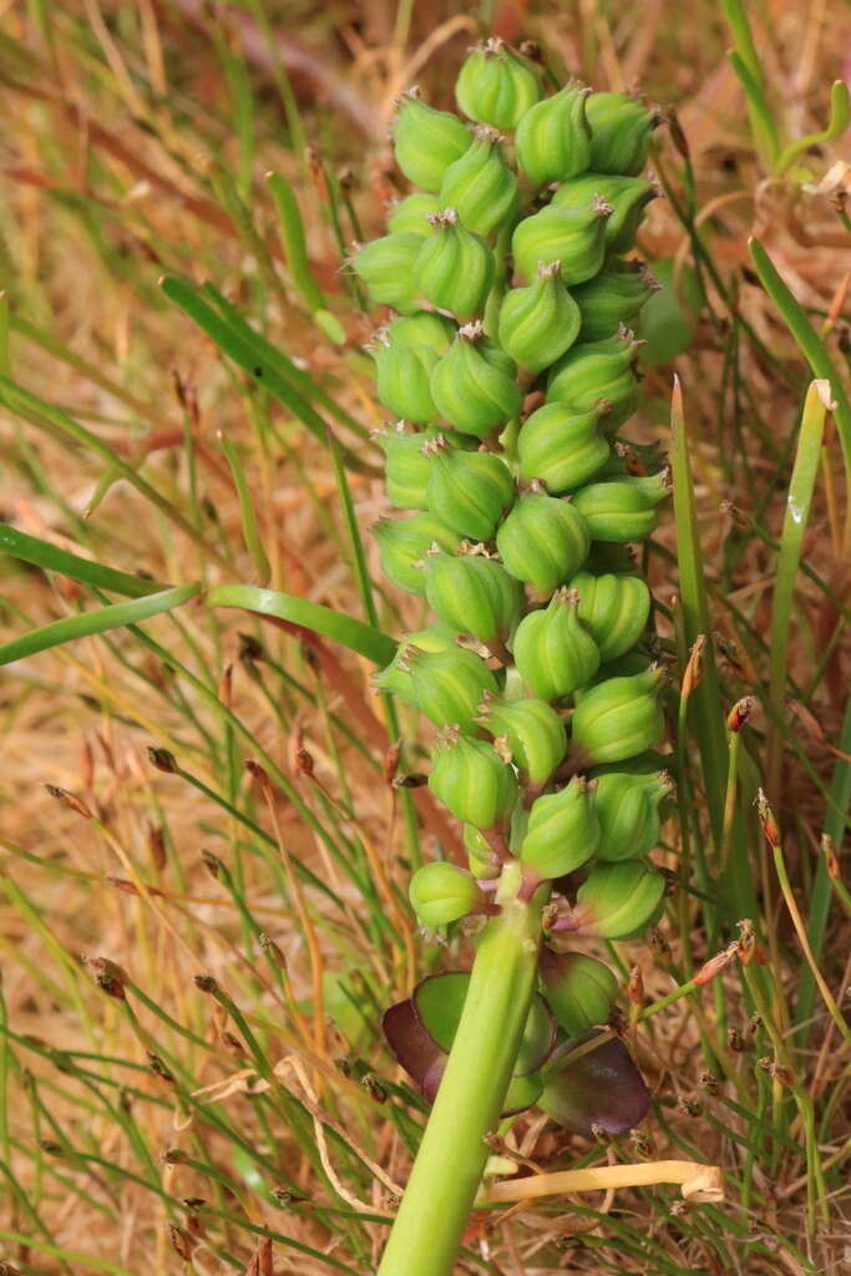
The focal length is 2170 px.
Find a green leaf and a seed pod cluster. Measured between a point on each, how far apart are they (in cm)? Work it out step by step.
Green leaf: at (308, 618), depth ~ 15.1 cm
Seed pod cluster: at (521, 499), depth ~ 14.4 cm
Difference in the image plane ~ 1.6 cm
Depth difference = 15.1 - 14.4 = 0.7 cm
Distance = sqrt(difference in the image plane**2 + depth difference**2) = sqrt(1.6**2 + 0.7**2) = 1.7 cm
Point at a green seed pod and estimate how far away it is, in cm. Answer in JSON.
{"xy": [555, 648], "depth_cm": 13.9}
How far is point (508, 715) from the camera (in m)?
0.138
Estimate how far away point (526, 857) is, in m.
0.138
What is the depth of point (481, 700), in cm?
14.2
